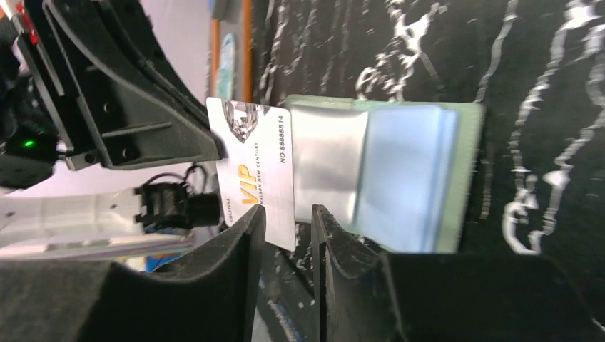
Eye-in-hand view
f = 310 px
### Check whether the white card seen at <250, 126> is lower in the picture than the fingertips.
No.

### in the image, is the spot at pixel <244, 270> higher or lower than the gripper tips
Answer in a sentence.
The spot at pixel <244, 270> is lower in the image.

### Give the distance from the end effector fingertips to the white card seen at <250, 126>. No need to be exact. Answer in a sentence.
The gap between the jaw tips and the white card seen at <250, 126> is about 50 millimetres.

